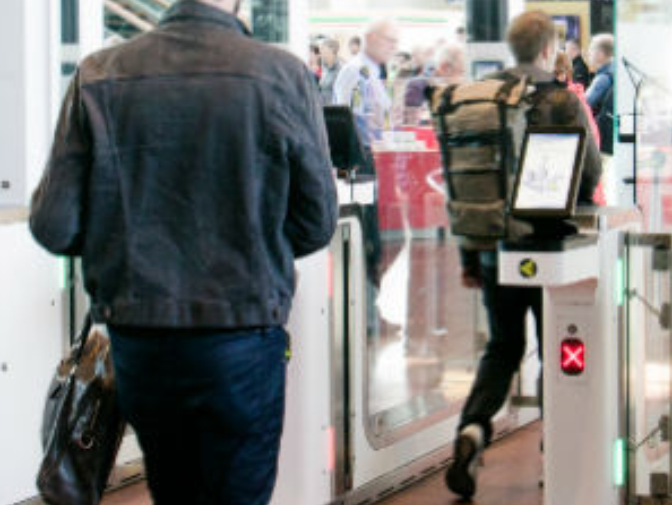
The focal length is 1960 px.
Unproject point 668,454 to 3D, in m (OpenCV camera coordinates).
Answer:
(1.01, 0.61, 5.94)

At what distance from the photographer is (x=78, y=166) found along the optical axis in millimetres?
3213

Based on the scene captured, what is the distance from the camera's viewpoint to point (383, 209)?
6.72m

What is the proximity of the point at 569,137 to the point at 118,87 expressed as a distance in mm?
2302

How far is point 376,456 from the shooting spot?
6327 millimetres

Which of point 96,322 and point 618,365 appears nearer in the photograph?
point 96,322

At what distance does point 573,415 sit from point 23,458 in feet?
5.47

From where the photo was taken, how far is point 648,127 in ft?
20.0

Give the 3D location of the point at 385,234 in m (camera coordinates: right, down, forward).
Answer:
(0.17, -0.06, 6.63)

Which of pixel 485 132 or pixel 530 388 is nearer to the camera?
pixel 485 132

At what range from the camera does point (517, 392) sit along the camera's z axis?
758 centimetres

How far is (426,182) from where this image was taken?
7600mm

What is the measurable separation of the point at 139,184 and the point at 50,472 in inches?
22.4

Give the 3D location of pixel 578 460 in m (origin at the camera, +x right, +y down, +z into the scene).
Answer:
(0.68, 0.59, 5.49)

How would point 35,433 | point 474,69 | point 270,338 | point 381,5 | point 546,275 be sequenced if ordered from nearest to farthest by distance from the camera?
point 270,338 → point 546,275 → point 35,433 → point 474,69 → point 381,5

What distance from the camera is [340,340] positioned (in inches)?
237

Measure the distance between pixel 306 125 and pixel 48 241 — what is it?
0.46 metres

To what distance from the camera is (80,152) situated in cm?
321

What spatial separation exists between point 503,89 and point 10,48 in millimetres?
1520

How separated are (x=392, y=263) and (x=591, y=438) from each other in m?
1.46

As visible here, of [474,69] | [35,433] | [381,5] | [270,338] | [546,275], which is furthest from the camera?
[381,5]

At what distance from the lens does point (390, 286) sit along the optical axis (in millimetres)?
6698

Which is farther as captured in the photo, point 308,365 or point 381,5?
point 381,5
